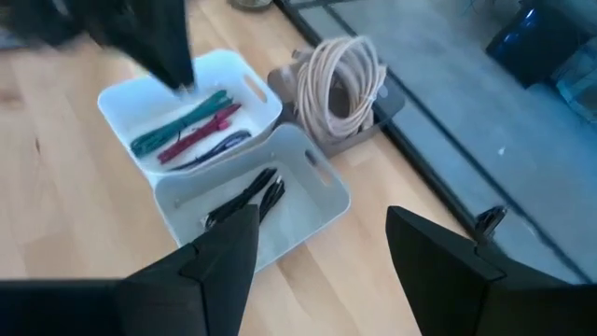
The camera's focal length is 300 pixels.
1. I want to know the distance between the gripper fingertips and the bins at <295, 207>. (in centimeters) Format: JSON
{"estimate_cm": 32.1}
